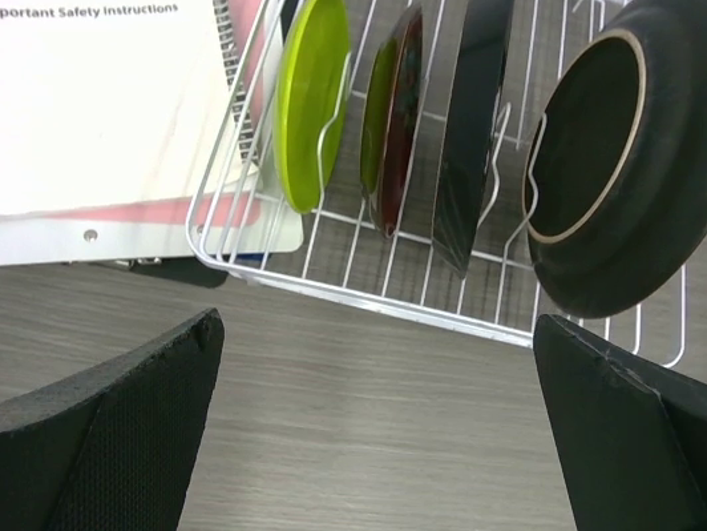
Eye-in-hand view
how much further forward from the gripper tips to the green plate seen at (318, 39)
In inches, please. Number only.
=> 8.7
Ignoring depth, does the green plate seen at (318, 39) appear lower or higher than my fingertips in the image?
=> higher
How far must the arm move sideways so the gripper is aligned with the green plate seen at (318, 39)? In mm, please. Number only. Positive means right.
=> -41
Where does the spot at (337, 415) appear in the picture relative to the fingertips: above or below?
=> below
